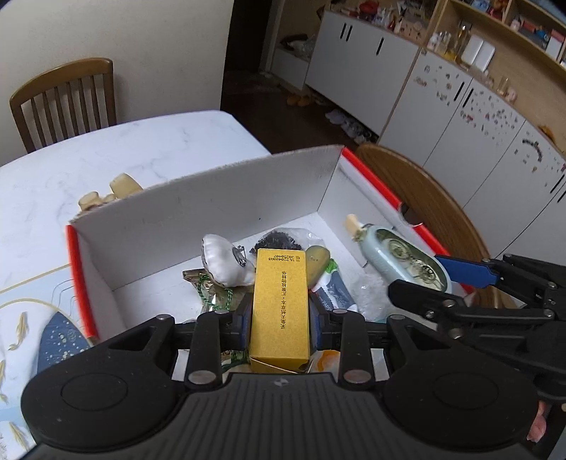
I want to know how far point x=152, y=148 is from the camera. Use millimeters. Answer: 384 mm
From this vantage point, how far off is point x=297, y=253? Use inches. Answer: 6.0 in
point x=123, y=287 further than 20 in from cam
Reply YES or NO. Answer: NO
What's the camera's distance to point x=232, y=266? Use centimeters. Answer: 20.7 cm
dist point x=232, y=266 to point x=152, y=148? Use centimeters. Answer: 29.9 cm
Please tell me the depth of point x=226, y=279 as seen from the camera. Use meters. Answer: 0.202 m
